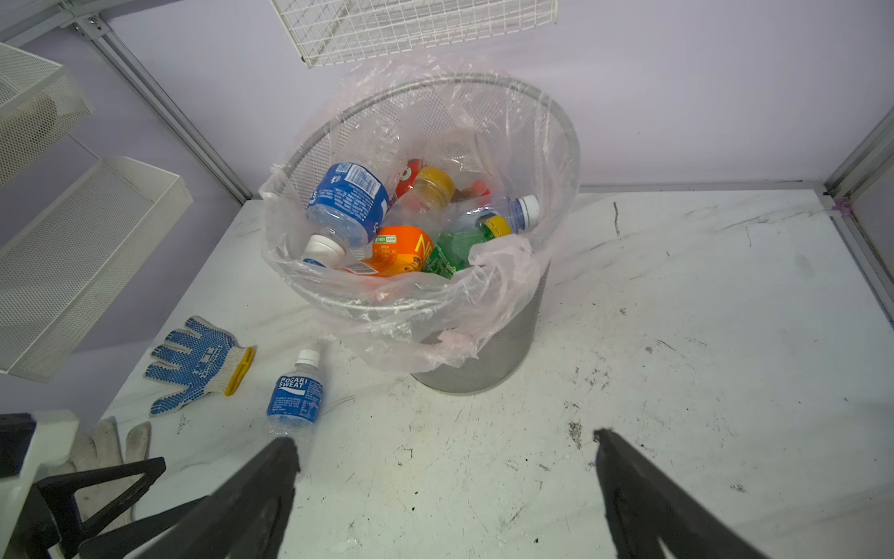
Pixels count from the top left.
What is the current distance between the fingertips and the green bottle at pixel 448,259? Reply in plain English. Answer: The gap is 199 millimetres.
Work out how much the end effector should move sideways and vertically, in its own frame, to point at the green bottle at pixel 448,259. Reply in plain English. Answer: You'd move 9 millimetres to the right and 32 millimetres down.
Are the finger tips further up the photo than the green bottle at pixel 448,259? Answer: No.
